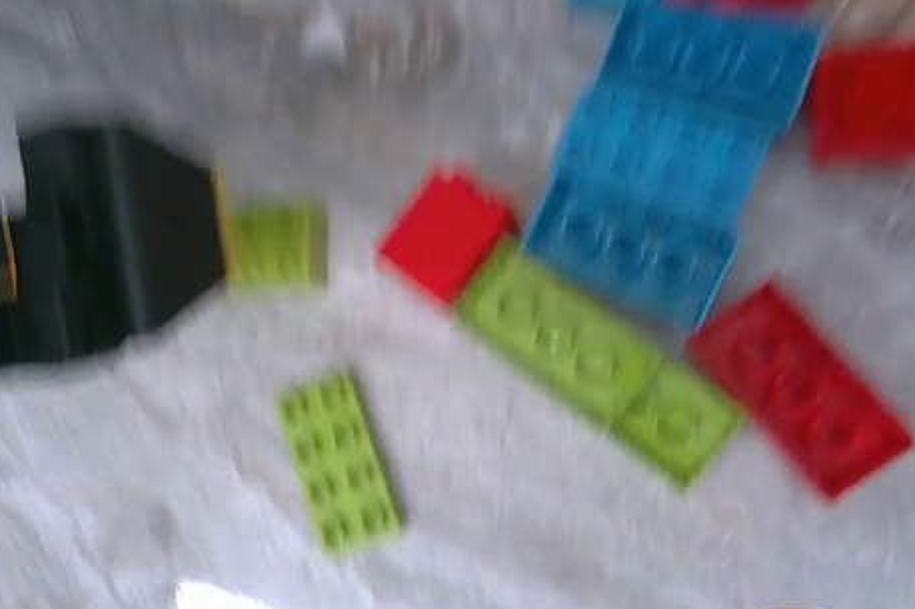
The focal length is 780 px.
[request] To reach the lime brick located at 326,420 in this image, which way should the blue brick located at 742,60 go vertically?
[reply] down
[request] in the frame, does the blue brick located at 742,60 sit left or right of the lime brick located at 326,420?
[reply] right
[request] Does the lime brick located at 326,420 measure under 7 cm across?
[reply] yes
